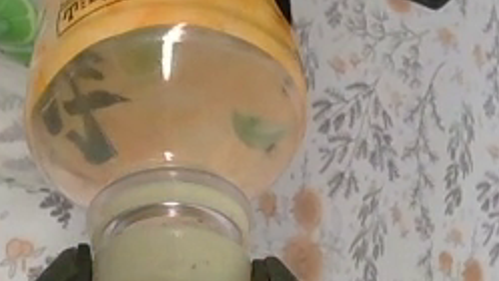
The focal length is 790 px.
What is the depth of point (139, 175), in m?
0.154
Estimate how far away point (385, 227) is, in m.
0.637
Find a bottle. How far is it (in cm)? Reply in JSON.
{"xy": [167, 97], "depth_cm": 15.8}
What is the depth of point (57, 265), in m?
0.135
